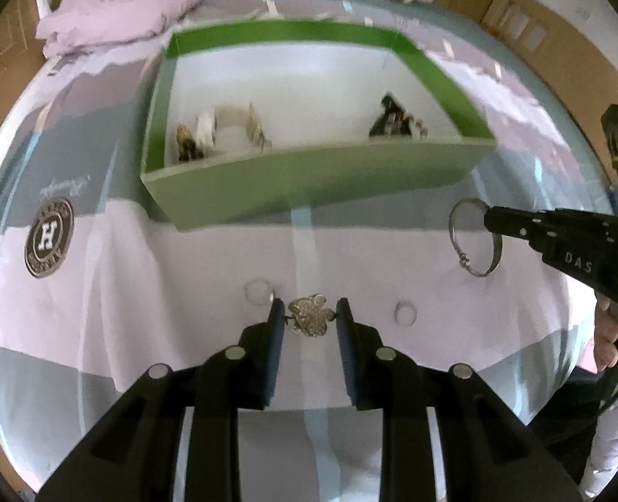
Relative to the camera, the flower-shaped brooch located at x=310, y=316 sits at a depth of 12 centimetres.
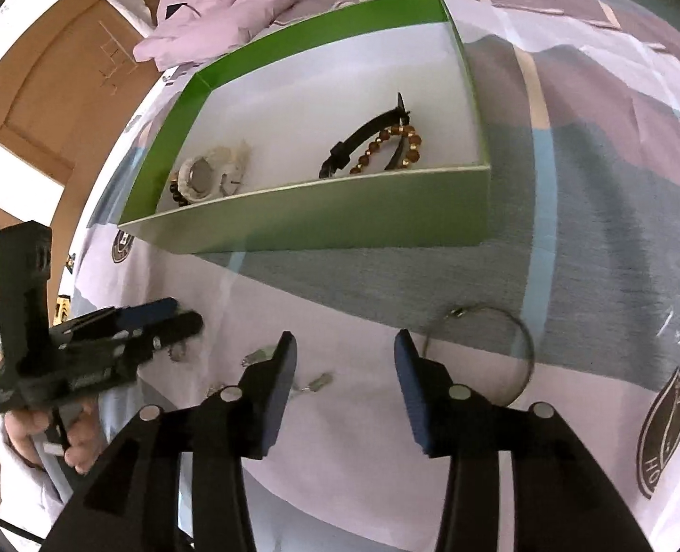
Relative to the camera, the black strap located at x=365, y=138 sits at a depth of 18 centimetres.
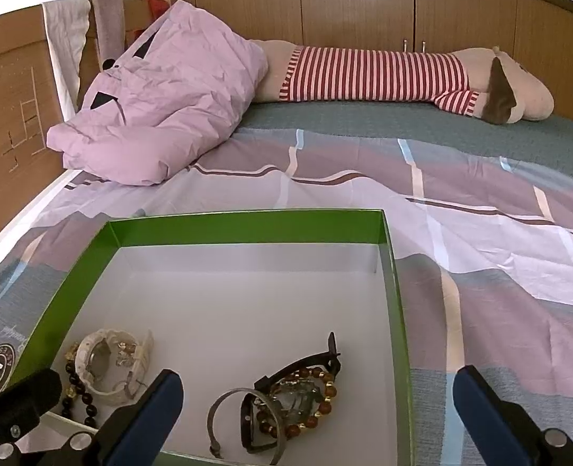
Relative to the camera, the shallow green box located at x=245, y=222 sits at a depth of 28 centimetres.
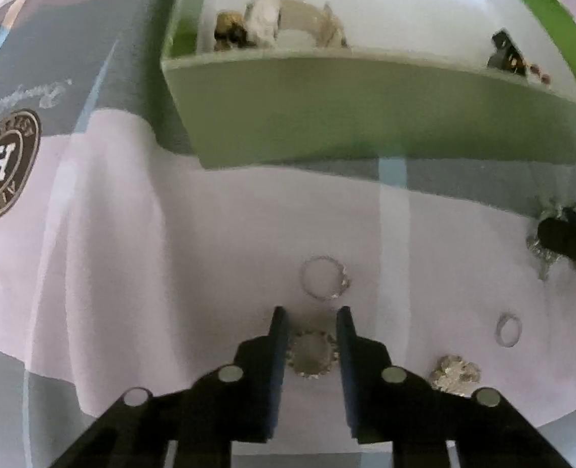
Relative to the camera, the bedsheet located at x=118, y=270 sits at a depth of 11 centimetres.
